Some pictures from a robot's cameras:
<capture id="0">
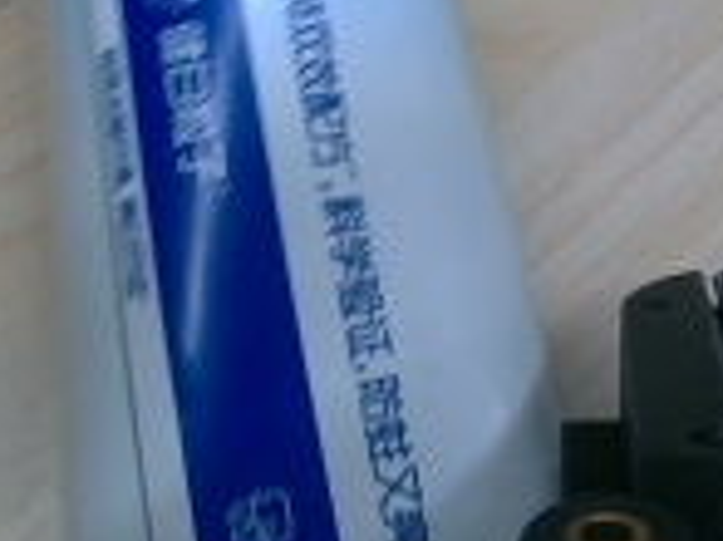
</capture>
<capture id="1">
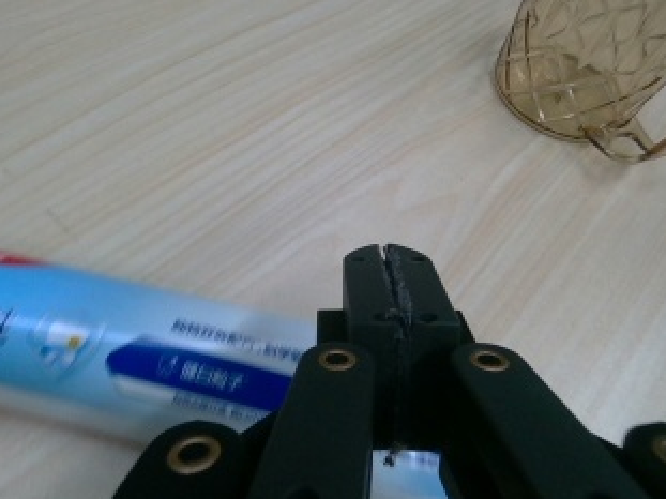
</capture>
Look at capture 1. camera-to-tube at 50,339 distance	11.7 centimeters
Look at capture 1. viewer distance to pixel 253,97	21.0 centimeters
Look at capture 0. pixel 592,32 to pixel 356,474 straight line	6.5 centimeters
